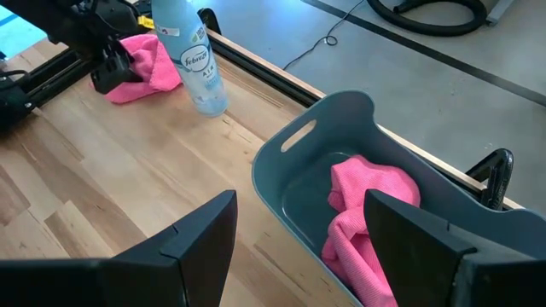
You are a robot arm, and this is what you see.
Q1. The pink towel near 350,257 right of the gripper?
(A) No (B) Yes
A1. B

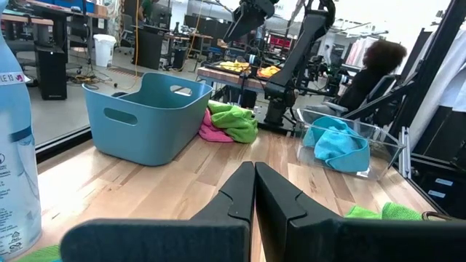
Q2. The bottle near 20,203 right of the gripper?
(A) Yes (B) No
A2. B

